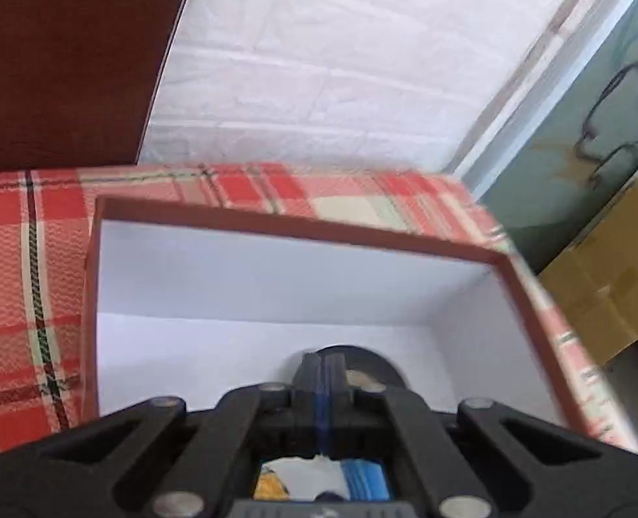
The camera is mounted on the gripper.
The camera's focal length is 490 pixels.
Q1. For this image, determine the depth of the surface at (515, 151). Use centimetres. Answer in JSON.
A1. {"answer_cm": 67.9}

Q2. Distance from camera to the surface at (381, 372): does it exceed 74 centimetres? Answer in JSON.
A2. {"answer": false}

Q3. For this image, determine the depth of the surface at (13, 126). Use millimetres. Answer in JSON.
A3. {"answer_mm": 288}

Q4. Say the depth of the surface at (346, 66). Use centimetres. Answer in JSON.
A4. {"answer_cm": 44.8}

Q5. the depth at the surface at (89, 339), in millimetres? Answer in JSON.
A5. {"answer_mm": 162}

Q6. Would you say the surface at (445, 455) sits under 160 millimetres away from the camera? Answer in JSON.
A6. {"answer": true}

